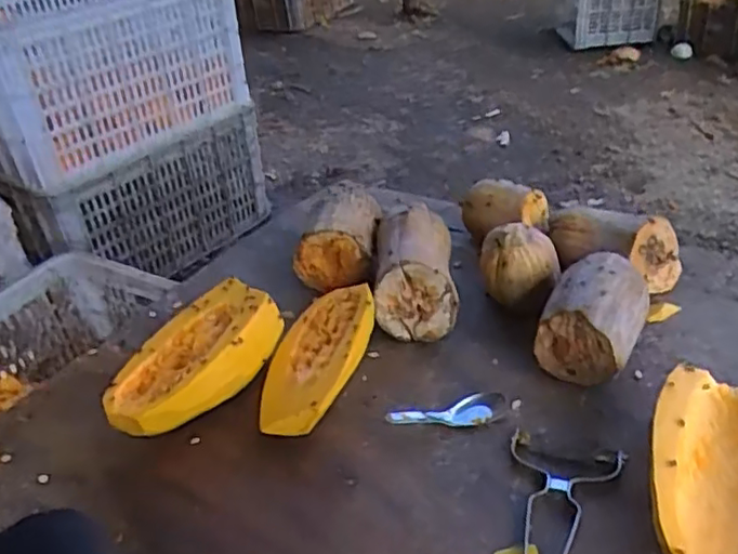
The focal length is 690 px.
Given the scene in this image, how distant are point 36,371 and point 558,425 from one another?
34.37 inches

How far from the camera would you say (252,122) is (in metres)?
1.970

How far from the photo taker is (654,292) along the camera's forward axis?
0.844 m

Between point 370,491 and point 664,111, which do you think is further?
point 664,111

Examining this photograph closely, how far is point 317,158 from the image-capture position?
108.73 inches

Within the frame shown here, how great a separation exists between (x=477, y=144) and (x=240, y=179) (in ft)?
3.078

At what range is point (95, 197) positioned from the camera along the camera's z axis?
160.2cm

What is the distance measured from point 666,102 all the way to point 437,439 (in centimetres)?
226.5

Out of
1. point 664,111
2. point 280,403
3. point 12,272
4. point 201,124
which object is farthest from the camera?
point 664,111

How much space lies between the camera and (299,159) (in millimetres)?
2847

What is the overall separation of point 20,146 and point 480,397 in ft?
3.779

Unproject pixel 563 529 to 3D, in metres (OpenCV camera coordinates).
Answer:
(0.158, 0.205, 0.564)

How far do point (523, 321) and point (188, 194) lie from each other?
1206 millimetres

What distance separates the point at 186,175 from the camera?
70.84 inches

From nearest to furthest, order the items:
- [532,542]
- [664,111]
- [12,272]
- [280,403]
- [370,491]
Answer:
[532,542], [370,491], [280,403], [12,272], [664,111]

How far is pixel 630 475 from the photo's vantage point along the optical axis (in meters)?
0.609

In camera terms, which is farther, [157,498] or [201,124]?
[201,124]

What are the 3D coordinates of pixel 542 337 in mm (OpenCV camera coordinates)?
(179, 62, 716)

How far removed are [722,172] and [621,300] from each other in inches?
56.78

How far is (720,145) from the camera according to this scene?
205.7 centimetres

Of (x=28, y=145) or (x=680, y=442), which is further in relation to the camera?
(x=28, y=145)

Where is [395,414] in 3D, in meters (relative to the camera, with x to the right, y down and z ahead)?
(0.026, 0.135, 0.677)

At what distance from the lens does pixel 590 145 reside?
97.53 inches
